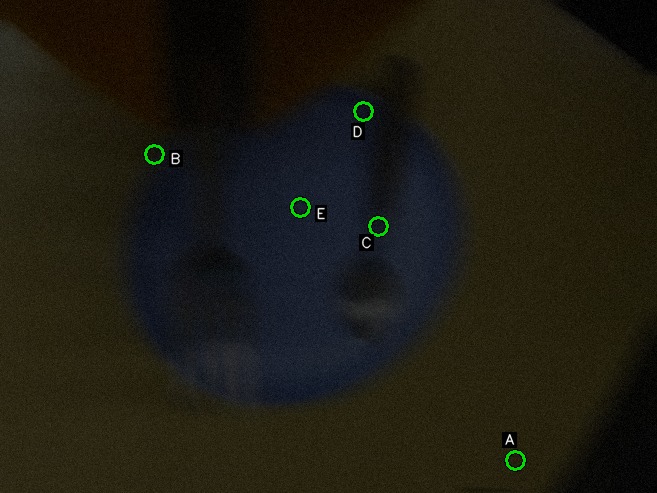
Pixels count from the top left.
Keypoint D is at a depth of 30.1 centimeters.
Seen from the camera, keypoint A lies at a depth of 53.2 centimeters.
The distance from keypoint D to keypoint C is 8.0 centimeters.
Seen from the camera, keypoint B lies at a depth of 28.0 centimeters.
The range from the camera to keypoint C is 33.3 centimeters.
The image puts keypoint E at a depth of 31.5 centimeters.
